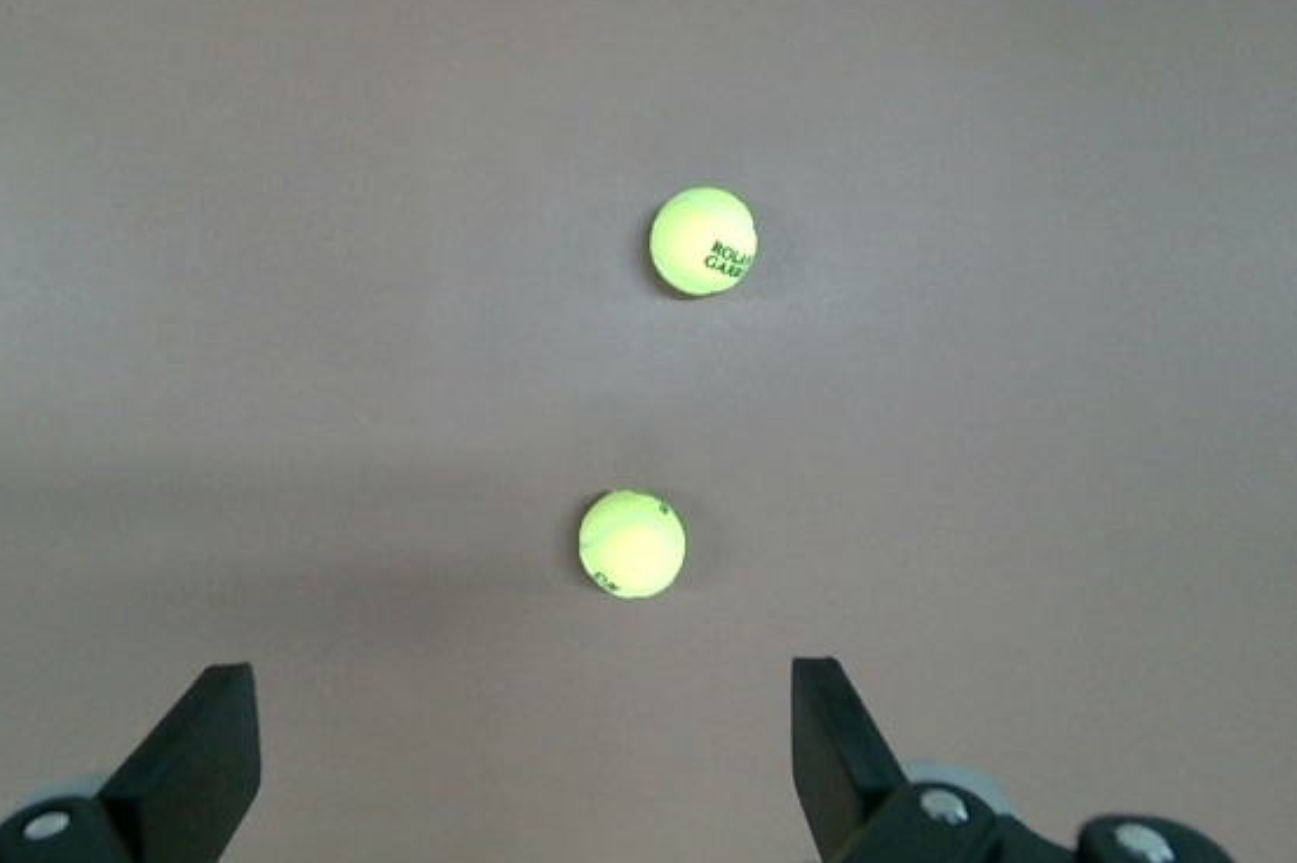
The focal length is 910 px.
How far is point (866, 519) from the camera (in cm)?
61.9
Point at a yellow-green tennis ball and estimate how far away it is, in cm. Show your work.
Position in the image: (629, 531)
Endpoints: (632, 491), (632, 596)
Size in pixels = 596 − 491 = 105 px
Physical size ≈ 6.5 cm
Distance from the camera = focal length × physical size / size in pixels = 910 × 6.5 / 105 = 56.3 cm
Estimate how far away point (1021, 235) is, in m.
0.62
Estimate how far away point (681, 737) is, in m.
0.62
